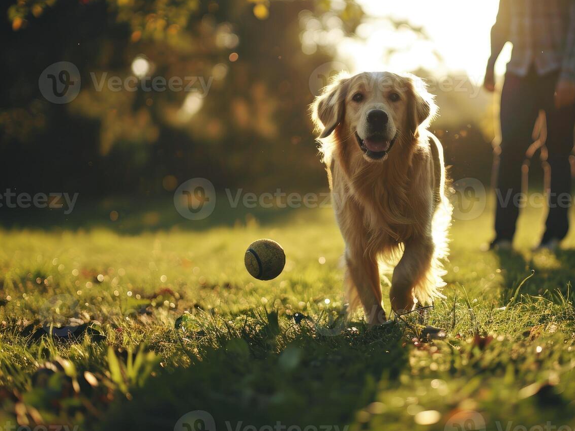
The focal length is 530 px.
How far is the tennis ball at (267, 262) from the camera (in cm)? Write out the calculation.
Edges: (264, 238), (264, 281)
True size ≈ 24.5 cm
Size in the image = 281 − 238 = 43 px
Depth = focal length × true size ÷ size in the image = 530 × 24.5 ÷ 43 = 302.0 cm
